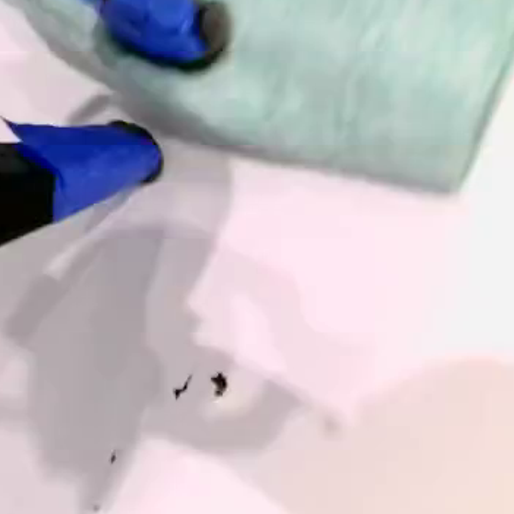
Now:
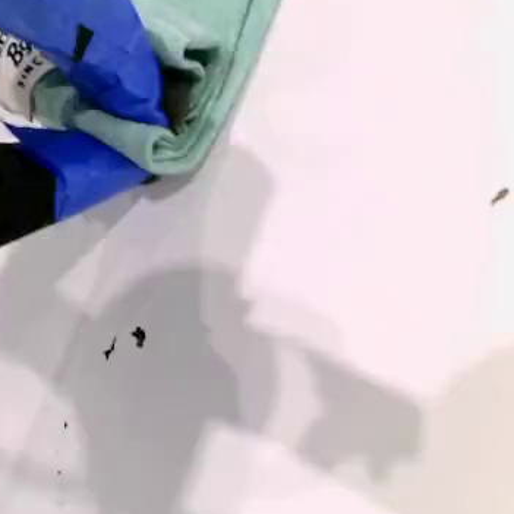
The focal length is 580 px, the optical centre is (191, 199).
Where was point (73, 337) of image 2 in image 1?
[137, 361]
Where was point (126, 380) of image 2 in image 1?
[192, 425]
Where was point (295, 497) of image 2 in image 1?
out of view
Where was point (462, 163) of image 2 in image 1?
out of view
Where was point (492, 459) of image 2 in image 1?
out of view
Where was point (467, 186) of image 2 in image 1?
out of view
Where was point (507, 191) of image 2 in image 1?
out of view
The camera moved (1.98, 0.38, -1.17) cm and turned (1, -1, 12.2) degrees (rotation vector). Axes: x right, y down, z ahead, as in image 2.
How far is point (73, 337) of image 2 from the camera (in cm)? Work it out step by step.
In image 1: (137, 361)
Lens distortion: small
Corrected for the turn = (137, 361) rotated by (-1, 1, -12.2) degrees = (184, 378)
Parallax in x = 184 - 73 = 111 px
Pixels from centre = 184 - 191 = -7 px
Depth = (focal length · move right - pixels from centre · move ahead) / parallax = (580 · 1.98 - (-7) · (-1.17)) / 111 = (1148.4 - 8.19) / 111 = 1140.21 / 111 = 10.3 cm
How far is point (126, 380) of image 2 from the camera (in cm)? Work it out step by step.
In image 1: (192, 425)
Lens distortion: small
Corrected for the turn = (192, 425) rotated by (-1, 1, -12.2) degrees = (251, 430)
Parallax in x = 251 - 126 = 125 px
Pixels from centre = 251 - 191 = 60 px
Depth = (focal length · move right - pixels from centre · move ahead) / parallax = (580 · 1.98 - 60 · (-1.17)) / 125 = (1148.4 - (-70.2)) / 125 = 1218.6 / 125 = 9.7 cm
